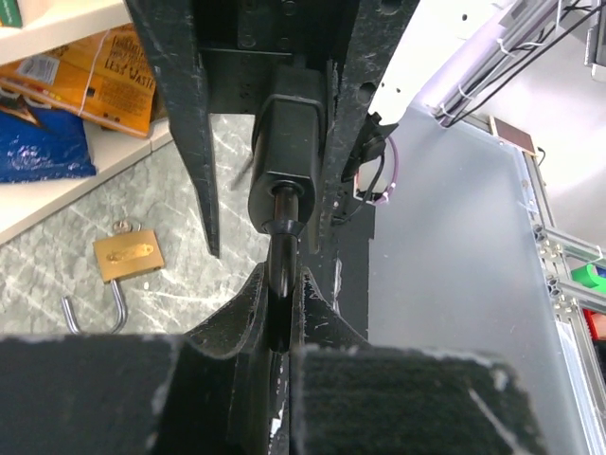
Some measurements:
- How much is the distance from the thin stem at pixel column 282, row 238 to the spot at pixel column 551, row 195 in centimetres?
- roughly 110.3 cm
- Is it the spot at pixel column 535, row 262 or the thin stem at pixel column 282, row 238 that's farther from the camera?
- the spot at pixel column 535, row 262
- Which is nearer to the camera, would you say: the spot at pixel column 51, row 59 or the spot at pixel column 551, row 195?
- the spot at pixel column 51, row 59
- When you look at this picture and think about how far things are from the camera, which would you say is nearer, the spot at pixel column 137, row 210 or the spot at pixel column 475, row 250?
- the spot at pixel column 137, row 210
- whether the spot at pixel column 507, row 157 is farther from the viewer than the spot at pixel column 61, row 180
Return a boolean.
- true
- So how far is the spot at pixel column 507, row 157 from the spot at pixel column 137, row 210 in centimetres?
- roughly 81.1 cm
